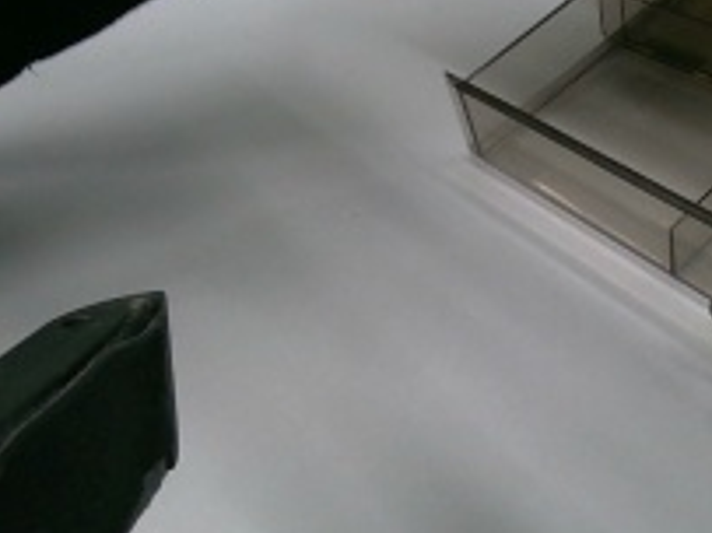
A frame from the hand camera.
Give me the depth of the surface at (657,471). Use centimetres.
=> about 15.6 cm
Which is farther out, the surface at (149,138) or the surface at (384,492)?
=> the surface at (149,138)
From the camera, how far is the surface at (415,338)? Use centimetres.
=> about 19.9 cm
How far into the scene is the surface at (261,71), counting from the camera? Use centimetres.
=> about 29.9 cm
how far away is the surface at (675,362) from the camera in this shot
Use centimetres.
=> about 16.9 cm
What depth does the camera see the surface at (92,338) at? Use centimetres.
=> about 7.6 cm
